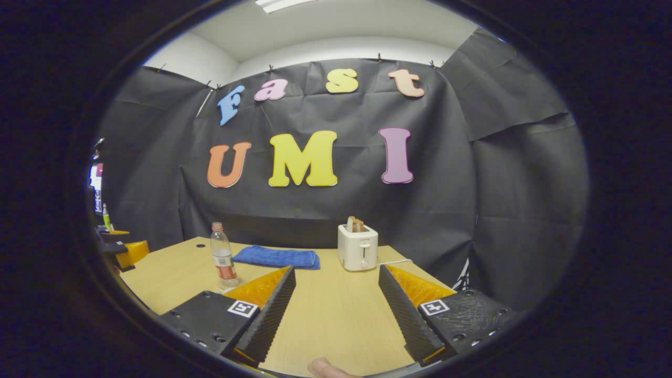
The distance from the camera to the surface at [391, 181] comes out to 71.5 cm.
From the viewpoint, the surface at [308, 133] is farther than the surface at [267, 263] by approximately 18.3 cm.
Of the surface at [306, 310] and the surface at [405, 267], the one sitting further away is the surface at [405, 267].
